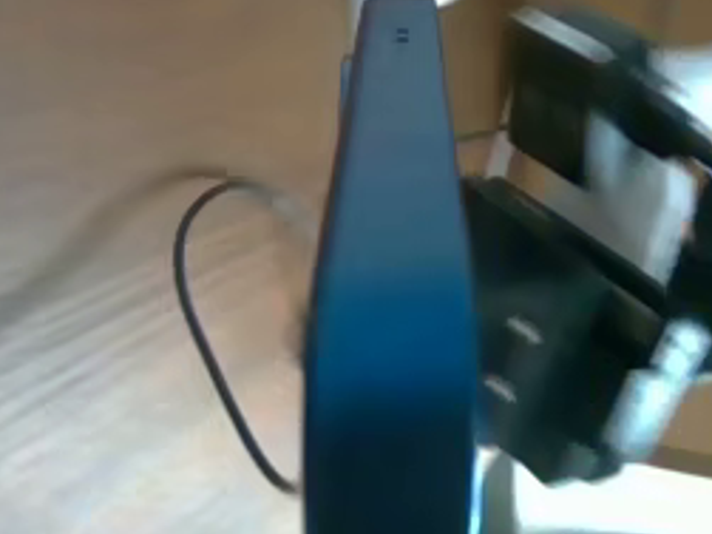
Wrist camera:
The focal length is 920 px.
Camera-to-spot at (707, 467) range in meters?
Answer:
1.033 meters, roughly.
Camera-to-spot at (560, 401) range in meters?
Answer:
0.280 meters, roughly.
Camera-to-spot at (460, 302) range in meters?
Answer:
0.062 meters, roughly.
Camera-to-spot at (608, 169) range in meters?
Answer:
0.269 meters, roughly.
